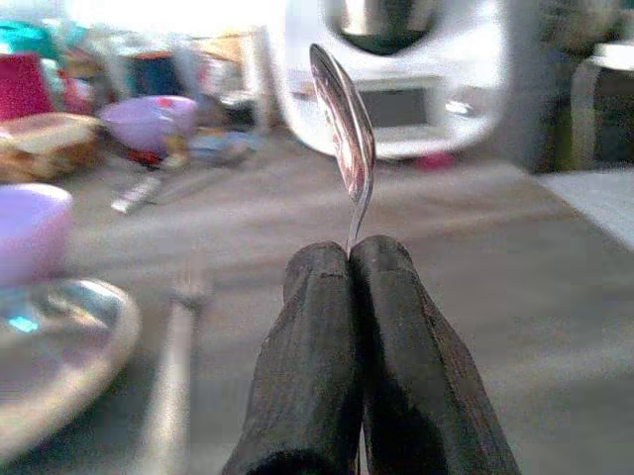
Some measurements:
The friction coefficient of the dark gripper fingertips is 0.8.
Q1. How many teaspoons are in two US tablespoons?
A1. There are six teaspoons in two US tablespoons.

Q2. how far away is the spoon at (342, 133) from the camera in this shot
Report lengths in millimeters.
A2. 114

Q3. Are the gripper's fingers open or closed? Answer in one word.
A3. Closed

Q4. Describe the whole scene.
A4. Two dark gripper fingers hold a shiny metal spoon upright above a greyish surface. On the left are a fork, a shiny metal dish and purple bowls, with other colourful items further back. A white appliance with a dark display panel stands behind the spoon, and the background is blurry.

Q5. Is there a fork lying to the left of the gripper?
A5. Yes, a blurry fork lies on the surface to the left of the gripper.

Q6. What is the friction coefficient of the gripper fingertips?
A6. It is 0.8.

